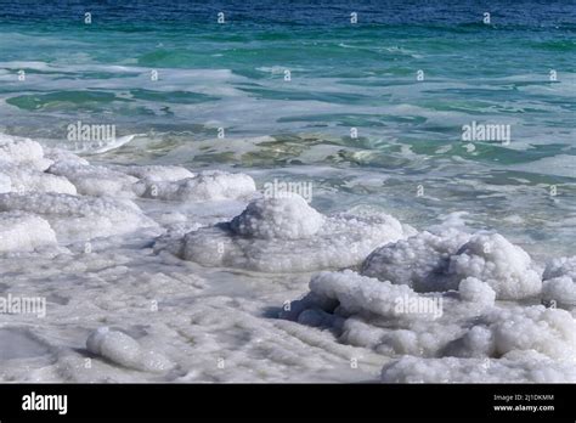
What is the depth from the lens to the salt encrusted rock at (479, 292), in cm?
416.0
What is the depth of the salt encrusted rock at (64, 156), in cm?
808.6
